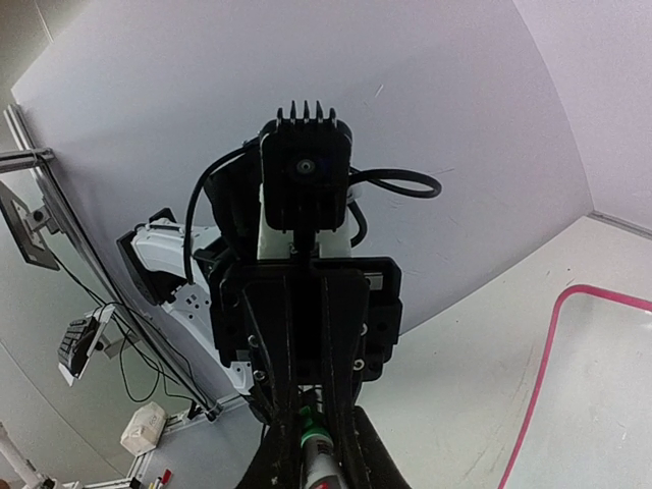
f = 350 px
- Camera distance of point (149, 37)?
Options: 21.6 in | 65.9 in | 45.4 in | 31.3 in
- 21.6 in
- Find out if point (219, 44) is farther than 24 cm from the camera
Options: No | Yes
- Yes
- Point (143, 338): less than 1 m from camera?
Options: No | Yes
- Yes
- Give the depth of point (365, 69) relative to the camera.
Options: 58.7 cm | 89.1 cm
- 58.7 cm
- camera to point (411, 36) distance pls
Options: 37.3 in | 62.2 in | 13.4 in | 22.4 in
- 22.4 in
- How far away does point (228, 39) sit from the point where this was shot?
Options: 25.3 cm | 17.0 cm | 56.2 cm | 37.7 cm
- 56.2 cm
